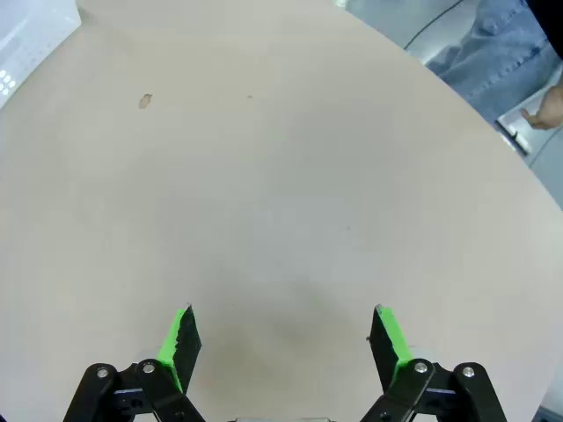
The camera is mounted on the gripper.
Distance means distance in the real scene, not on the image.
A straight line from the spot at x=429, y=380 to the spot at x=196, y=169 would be 228 mm long.
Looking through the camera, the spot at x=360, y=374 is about 247 mm away.
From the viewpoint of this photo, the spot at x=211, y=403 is 226 mm away.
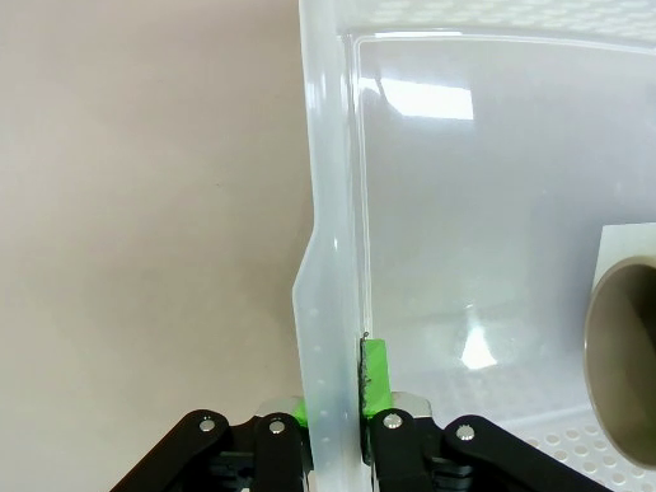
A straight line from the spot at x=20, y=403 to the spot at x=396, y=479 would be 317 mm long.
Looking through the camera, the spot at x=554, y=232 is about 194 mm away.
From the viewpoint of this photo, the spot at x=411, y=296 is 210 mm away.
